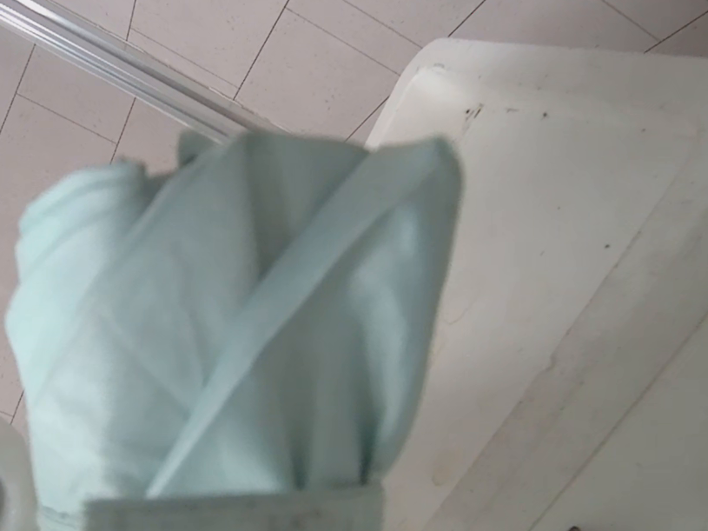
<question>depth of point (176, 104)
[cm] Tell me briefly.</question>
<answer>67.5 centimetres.</answer>
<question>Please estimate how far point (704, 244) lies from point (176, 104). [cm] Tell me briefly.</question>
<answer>59.4 centimetres or so.</answer>
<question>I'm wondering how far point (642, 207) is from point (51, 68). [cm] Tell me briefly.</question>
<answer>Best guess: 62.5 centimetres.</answer>
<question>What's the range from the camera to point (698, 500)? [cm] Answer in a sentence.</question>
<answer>I'd estimate 22.0 centimetres.</answer>
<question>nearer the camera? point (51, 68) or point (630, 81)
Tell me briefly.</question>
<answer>Should be point (630, 81).</answer>
